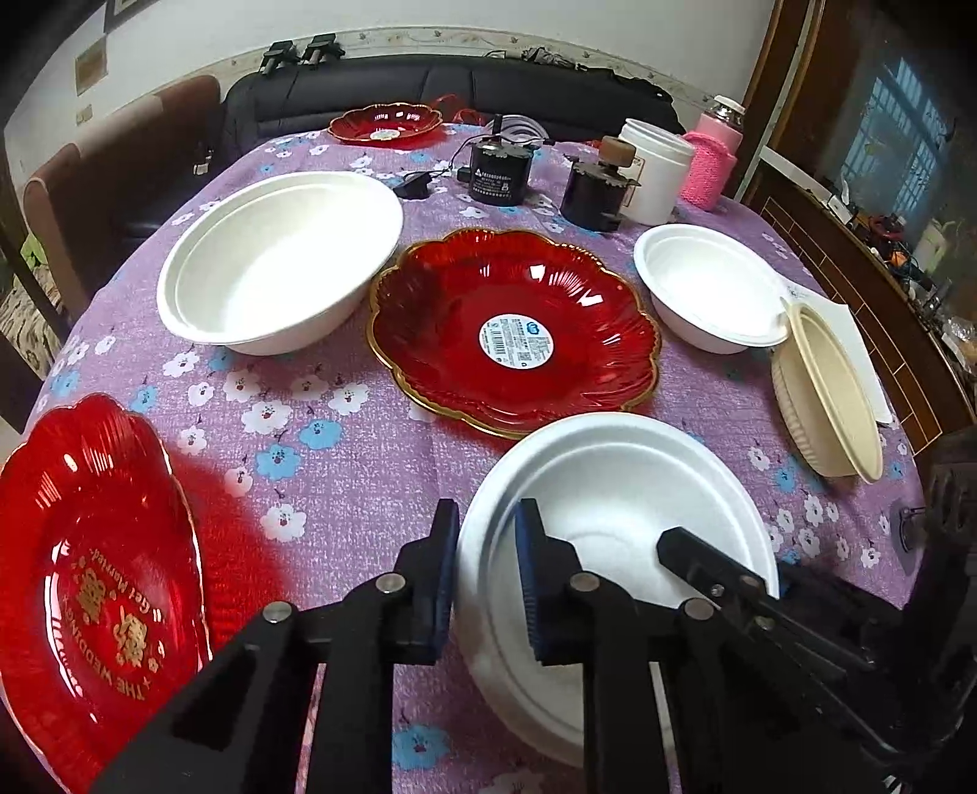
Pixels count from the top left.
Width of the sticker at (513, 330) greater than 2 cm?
yes
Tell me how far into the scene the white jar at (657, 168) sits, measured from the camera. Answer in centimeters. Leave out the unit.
29.3
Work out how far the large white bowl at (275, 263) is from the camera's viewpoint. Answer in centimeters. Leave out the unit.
21.3
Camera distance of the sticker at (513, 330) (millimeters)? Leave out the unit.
223
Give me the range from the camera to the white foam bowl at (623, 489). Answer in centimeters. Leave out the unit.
15.3
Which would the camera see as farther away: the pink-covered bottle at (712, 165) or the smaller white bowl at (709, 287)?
pink-covered bottle
